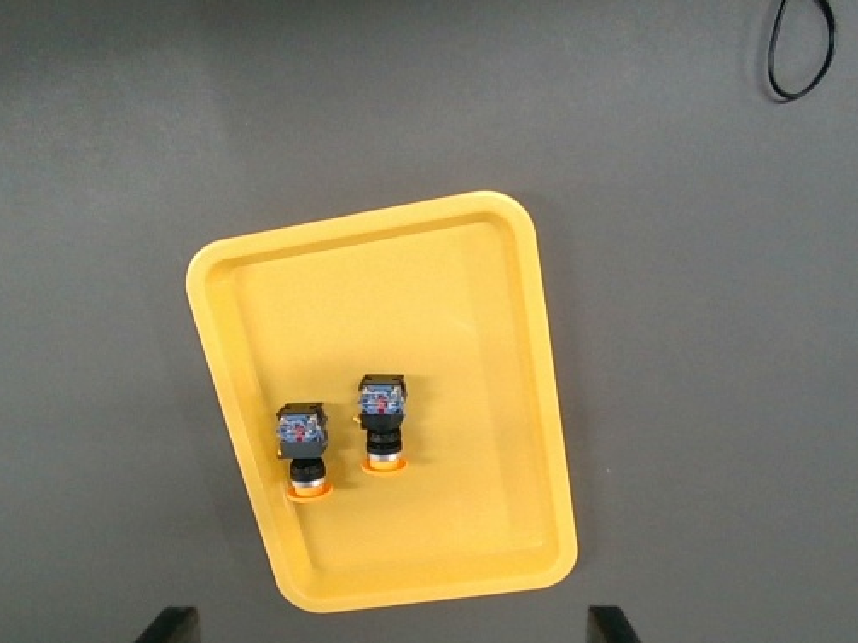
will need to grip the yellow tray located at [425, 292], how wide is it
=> approximately 0.260m
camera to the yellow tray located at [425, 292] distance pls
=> approximately 0.516m
